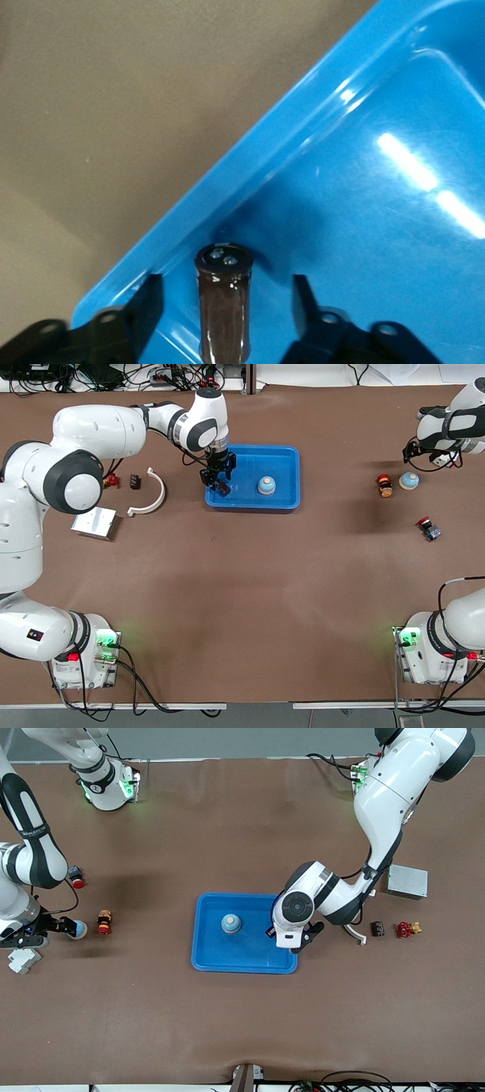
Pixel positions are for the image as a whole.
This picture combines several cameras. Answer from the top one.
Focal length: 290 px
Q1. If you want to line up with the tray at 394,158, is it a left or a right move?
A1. I'd say right.

